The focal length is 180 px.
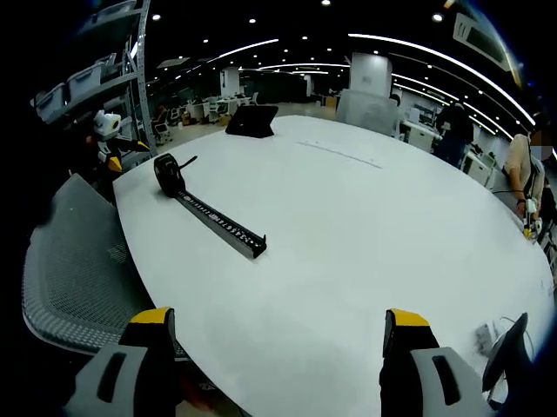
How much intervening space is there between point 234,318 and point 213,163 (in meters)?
0.39

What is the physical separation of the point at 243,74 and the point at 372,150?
5.97 m

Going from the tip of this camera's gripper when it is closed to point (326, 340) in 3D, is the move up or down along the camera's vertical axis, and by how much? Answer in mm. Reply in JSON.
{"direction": "down", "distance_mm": 59}

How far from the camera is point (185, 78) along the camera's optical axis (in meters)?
3.77

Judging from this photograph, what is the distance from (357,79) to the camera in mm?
3566

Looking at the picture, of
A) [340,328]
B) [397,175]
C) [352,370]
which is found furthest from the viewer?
[397,175]

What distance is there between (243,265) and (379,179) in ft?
1.18

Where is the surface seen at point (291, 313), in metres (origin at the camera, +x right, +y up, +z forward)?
(0.012, -0.098, 0.176)

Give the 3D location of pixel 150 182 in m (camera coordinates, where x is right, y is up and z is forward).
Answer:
(-0.350, 0.100, 0.401)

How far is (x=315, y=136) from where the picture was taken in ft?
1.99

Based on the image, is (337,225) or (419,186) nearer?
(337,225)

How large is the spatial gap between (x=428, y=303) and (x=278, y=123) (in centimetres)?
83.5

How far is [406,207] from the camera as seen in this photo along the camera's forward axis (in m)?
0.31

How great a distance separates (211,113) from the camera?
395.3 centimetres

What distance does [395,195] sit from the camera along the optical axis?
1.118 ft

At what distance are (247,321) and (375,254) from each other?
0.19m

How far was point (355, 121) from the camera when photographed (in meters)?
1.12

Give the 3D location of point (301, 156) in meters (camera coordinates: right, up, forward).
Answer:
(0.056, 0.166, 0.463)

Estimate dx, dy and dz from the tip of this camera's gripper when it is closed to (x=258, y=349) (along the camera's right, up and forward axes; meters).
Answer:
(-0.025, -0.063, 0.020)

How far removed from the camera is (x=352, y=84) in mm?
3718

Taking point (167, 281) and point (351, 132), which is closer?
point (167, 281)

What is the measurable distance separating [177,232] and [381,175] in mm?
462

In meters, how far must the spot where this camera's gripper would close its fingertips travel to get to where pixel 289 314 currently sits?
0.06

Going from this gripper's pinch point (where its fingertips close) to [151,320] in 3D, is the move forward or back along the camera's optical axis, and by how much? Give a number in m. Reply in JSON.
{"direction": "back", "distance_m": 0.046}

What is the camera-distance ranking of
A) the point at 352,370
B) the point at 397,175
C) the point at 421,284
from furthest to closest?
the point at 397,175 → the point at 421,284 → the point at 352,370

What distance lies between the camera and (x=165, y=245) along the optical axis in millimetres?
242

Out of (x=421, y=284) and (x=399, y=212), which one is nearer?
(x=421, y=284)
